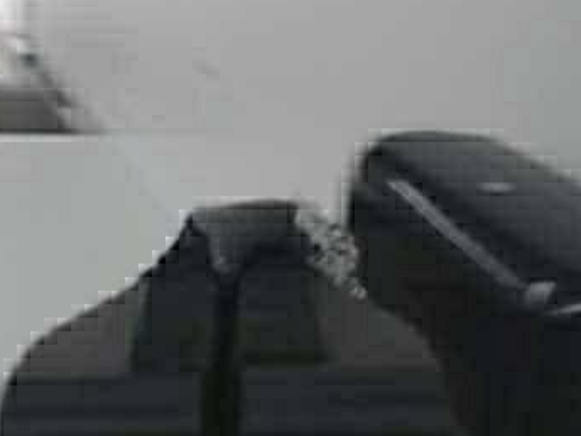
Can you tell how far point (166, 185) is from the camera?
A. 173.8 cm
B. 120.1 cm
A
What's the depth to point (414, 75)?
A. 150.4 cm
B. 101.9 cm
B
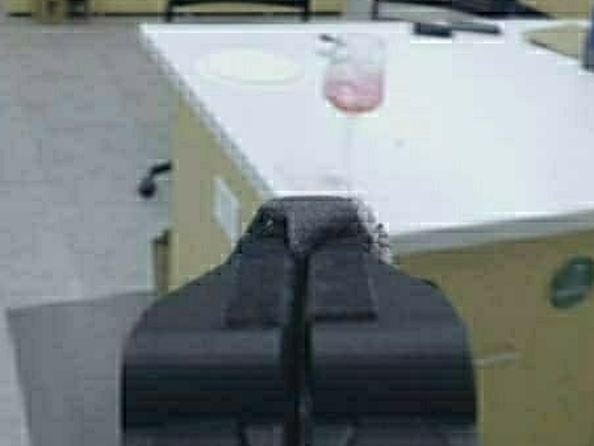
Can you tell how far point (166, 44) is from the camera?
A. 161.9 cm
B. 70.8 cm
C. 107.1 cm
A
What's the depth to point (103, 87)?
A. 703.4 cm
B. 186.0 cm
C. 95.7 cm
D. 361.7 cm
D
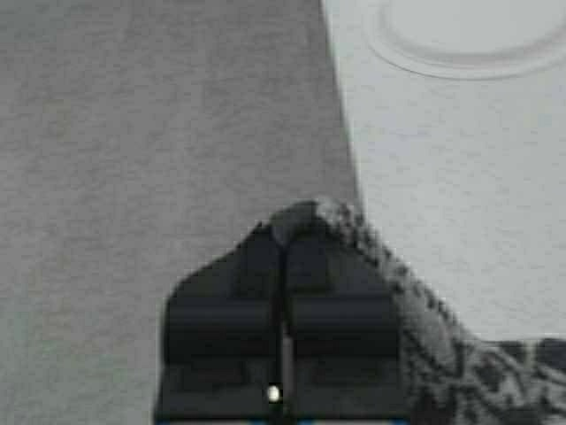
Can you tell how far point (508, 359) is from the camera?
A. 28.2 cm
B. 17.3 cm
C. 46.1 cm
A
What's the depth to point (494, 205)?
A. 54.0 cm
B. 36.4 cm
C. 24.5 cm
B
